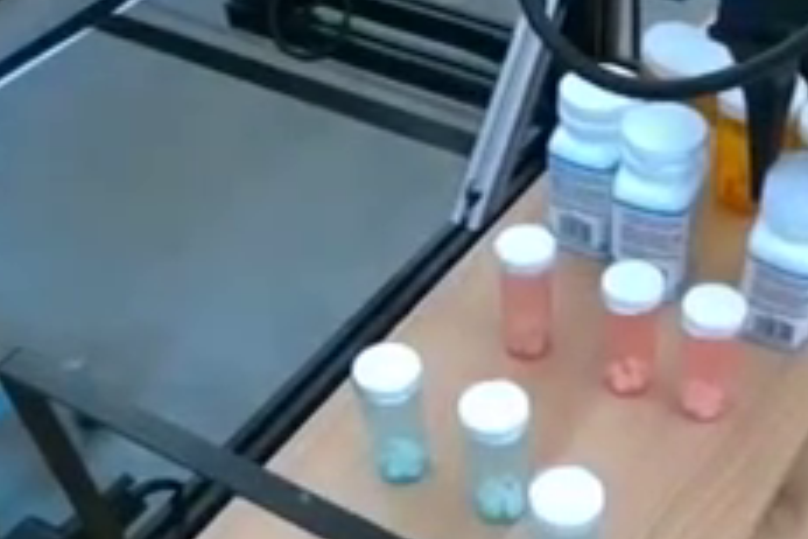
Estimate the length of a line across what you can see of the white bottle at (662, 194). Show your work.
True size ~ 3.8 cm
Edges: (613, 187), (696, 200)
Apparent size = sqrt((696 - 613)**2 + (200 - 187)**2) = 84 px
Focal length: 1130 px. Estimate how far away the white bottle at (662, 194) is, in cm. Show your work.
Depth = focal length * true size / apparent size = 1130 * 3.8 / 84 = 51.1 cm
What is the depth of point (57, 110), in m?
2.235
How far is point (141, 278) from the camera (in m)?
1.902
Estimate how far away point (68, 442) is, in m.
0.374
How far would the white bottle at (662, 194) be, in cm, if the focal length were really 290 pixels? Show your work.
Depth = focal length * true size / apparent size = 290 * 3.8 / 84 = 13.1 cm
